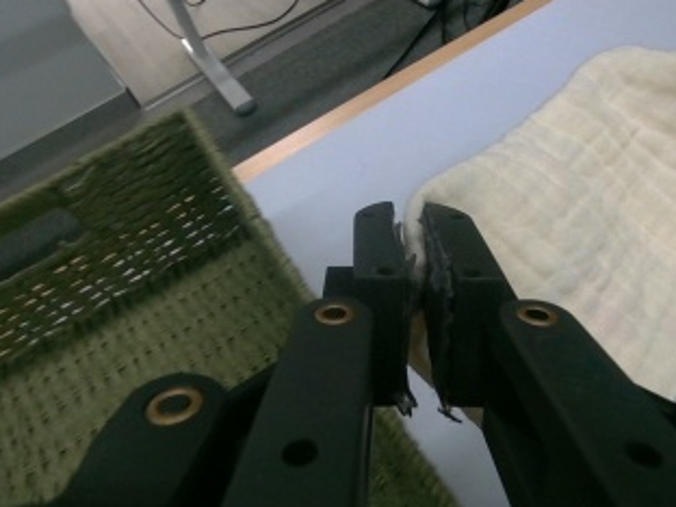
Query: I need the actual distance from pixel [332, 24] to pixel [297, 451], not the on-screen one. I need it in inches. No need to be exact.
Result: ~72in.
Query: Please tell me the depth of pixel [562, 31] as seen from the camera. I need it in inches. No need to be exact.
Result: ~17in.
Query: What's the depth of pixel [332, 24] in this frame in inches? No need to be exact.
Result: ~66in.
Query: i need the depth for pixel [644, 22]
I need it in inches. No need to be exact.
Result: ~16in.
